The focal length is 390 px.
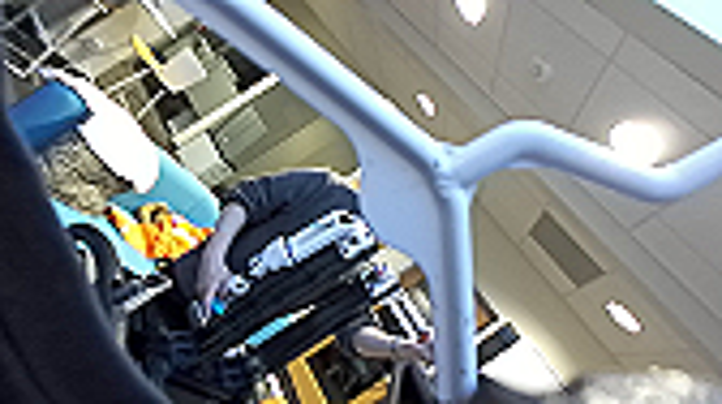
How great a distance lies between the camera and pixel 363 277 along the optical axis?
112.7cm

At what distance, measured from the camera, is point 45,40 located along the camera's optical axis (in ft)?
9.899

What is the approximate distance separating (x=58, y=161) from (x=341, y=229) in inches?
48.55

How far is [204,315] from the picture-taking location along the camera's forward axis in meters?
1.006

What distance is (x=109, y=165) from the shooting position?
1.564 m

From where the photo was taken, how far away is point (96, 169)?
1541mm

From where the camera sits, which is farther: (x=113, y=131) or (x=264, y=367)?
(x=113, y=131)

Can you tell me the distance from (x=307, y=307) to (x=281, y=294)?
0.268 feet

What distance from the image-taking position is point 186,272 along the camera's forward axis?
1118mm

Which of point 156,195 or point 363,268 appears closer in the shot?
point 363,268

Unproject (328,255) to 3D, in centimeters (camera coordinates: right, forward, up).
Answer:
(-6.7, 95.4, -10.6)

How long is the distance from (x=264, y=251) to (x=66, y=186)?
42.10 inches

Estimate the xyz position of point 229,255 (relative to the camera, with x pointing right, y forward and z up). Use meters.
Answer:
(-0.320, 0.979, -0.109)

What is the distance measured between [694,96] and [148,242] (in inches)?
95.31

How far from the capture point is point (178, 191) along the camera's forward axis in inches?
80.04

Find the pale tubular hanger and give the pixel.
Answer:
[431, 195]

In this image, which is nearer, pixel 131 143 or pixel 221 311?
pixel 221 311

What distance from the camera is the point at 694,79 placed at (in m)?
1.472
